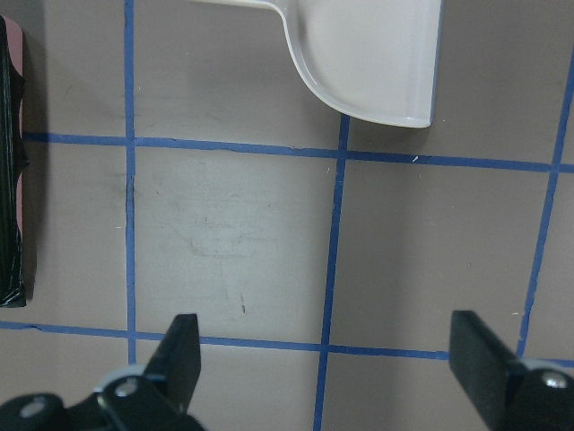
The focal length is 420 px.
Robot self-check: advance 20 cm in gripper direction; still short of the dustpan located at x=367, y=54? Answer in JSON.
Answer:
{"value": true}
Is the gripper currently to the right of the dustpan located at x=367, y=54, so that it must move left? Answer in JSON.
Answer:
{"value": false}
